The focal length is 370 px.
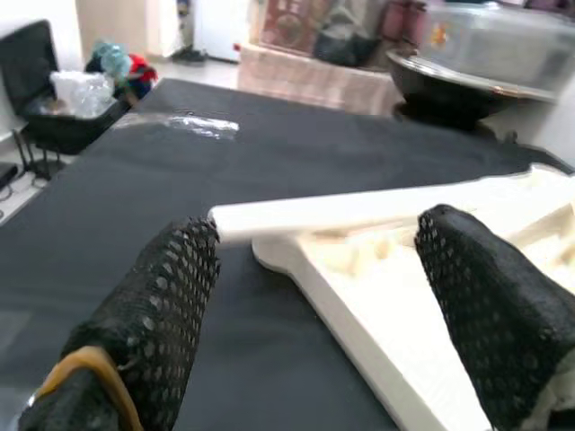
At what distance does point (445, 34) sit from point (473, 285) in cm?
89.4

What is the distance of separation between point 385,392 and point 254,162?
0.282 metres

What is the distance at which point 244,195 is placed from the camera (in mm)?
354

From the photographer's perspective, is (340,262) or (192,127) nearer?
(340,262)

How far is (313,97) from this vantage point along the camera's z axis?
107.3 centimetres

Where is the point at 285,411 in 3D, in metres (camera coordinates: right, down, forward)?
(-0.002, 0.104, 0.190)

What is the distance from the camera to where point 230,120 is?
0.514m

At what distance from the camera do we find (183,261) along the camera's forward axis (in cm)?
7.7

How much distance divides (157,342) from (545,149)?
0.927 metres

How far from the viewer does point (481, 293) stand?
0.233 ft

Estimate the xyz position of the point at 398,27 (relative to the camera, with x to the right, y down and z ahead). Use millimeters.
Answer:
(310, -525, 1020)

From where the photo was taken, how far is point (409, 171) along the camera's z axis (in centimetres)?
48.4

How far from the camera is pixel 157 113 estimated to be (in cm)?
48.4

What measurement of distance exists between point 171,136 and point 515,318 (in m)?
0.427

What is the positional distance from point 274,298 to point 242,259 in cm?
4.3

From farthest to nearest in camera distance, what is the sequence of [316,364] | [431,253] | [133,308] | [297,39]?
1. [297,39]
2. [316,364]
3. [431,253]
4. [133,308]

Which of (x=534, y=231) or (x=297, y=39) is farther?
(x=297, y=39)

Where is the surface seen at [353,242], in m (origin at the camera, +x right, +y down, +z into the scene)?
(0.047, 0.021, 0.262)

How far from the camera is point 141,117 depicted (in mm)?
465

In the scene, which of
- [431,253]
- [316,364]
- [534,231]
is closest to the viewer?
[431,253]

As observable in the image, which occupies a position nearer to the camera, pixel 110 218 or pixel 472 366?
pixel 472 366

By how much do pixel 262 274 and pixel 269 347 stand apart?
0.200 ft

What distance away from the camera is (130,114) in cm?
46.3
